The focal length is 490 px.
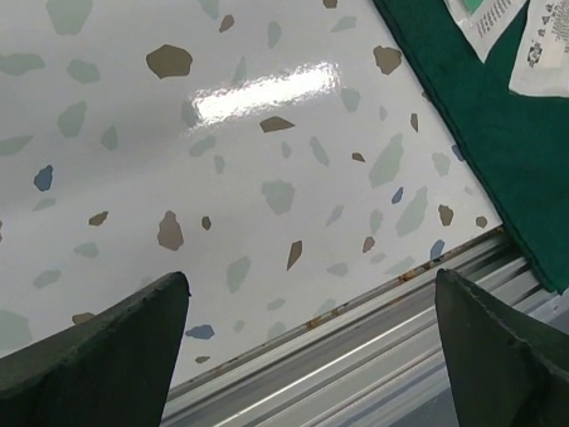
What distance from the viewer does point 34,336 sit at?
23.6 cm

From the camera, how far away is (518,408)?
83mm

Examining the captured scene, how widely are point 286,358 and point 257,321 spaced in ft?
0.130

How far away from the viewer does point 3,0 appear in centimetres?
18.4

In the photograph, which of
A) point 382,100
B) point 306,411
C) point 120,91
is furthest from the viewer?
point 306,411

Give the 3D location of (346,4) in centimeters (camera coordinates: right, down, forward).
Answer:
(3.1, -10.4, 23.8)

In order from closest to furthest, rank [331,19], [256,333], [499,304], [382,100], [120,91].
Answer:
[499,304], [120,91], [331,19], [382,100], [256,333]

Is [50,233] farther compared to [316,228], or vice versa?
[316,228]

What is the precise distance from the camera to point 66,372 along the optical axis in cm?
8.5

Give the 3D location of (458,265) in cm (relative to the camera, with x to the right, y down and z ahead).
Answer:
(13.0, 3.9, 35.6)

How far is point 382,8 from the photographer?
24.4 centimetres

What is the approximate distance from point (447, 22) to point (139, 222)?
194mm

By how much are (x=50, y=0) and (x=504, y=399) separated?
0.199 metres

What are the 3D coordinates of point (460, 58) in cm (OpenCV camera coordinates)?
(10.3, -9.1, 27.4)

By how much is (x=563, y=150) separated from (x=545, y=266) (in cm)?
9.8

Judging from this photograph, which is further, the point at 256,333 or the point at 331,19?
the point at 256,333

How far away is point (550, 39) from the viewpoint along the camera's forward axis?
0.984ft

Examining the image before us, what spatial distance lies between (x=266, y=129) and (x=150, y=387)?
151 mm

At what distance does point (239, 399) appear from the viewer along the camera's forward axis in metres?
0.305

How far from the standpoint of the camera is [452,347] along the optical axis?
126mm

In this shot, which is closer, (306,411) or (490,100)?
(490,100)

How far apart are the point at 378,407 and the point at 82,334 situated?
0.308 metres

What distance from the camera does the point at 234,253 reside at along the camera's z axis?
0.265 meters
